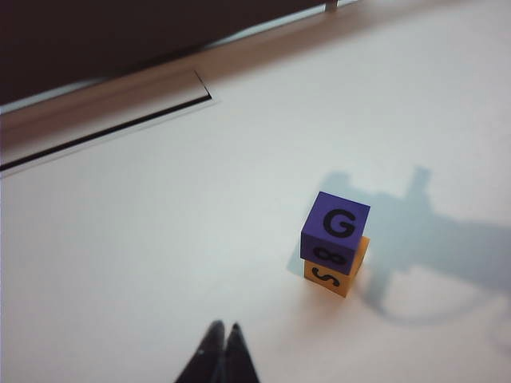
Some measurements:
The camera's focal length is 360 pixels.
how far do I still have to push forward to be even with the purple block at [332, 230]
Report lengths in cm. 20.6 cm
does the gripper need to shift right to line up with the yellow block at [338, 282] yep
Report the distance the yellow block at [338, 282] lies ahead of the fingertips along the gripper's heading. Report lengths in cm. 21.9 cm
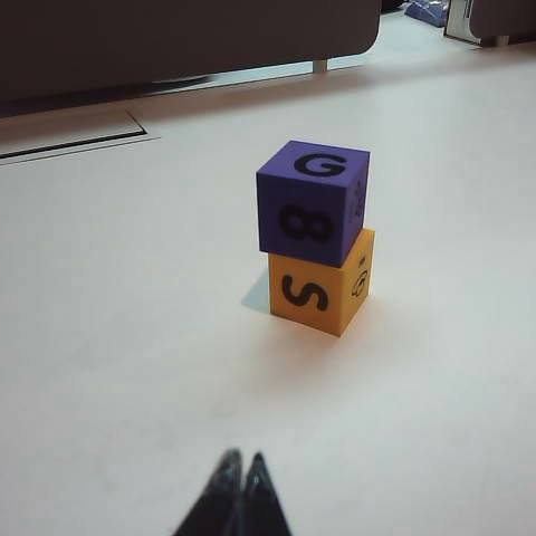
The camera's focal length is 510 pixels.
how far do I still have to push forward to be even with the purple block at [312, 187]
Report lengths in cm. 18.9 cm
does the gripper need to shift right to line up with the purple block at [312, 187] yep
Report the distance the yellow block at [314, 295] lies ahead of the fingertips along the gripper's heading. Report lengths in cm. 19.5 cm
